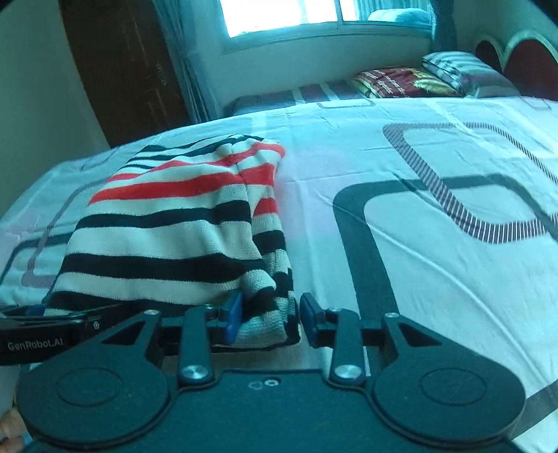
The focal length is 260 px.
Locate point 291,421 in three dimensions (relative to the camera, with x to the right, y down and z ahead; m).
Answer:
(0.003, 0.037, 0.043)

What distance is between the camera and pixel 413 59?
1384mm

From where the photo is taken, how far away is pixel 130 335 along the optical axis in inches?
2.94

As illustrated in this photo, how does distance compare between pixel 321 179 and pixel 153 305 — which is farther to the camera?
pixel 321 179

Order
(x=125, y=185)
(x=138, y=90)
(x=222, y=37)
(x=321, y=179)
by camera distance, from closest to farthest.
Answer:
(x=125, y=185) < (x=321, y=179) < (x=222, y=37) < (x=138, y=90)

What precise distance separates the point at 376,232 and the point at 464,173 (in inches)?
5.93

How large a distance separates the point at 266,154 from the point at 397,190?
13.2 cm

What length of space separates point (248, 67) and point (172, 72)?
1.873 feet

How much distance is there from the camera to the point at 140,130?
1.813 metres

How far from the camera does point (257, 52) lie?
4.772ft

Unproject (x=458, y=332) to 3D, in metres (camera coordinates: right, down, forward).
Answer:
(0.113, 0.059, 0.122)

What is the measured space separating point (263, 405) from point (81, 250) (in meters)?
0.202

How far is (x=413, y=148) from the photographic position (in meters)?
0.279

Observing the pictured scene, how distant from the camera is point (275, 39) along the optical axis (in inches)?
55.04

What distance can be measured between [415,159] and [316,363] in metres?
0.251

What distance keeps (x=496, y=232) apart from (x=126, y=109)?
2.311 m

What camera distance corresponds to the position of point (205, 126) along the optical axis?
462 mm

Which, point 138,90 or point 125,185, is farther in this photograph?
point 138,90

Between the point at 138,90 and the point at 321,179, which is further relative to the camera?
the point at 138,90

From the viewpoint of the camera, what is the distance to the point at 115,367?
0.170ft

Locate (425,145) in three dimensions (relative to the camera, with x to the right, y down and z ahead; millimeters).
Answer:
(198, -121, 283)

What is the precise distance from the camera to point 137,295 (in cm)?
15.2

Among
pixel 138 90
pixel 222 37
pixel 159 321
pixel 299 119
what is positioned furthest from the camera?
pixel 138 90
